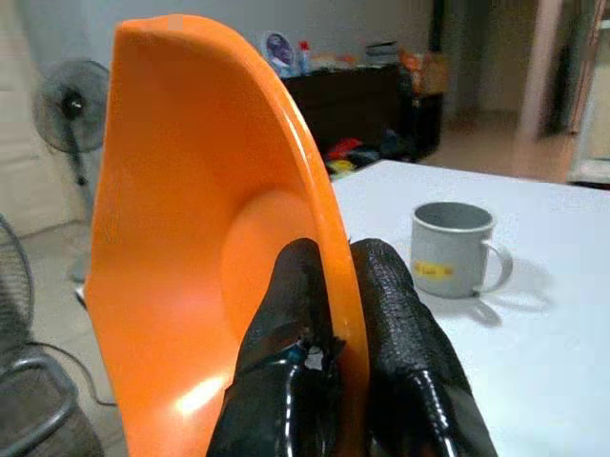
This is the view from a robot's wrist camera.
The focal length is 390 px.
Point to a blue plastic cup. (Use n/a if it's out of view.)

n/a

I want the depth gap: how far behind the point at <303, 149> is the orange bowl seen at <180, 238> (centimetres)? Digits only. (Use n/a if it's out of view.)

11

i need the depth for the grey metal mug
Give it in centimetres. Digits only. (Use n/a if it's out of view.)

40

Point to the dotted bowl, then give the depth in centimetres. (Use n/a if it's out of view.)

n/a

